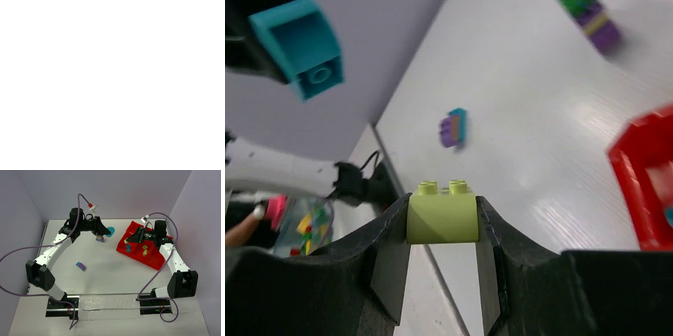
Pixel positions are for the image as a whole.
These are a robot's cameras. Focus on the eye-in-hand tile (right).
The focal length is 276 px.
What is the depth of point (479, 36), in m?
0.573
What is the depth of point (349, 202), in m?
0.632
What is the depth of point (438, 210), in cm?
12.6
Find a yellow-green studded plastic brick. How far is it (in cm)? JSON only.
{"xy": [443, 217], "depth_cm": 12.5}
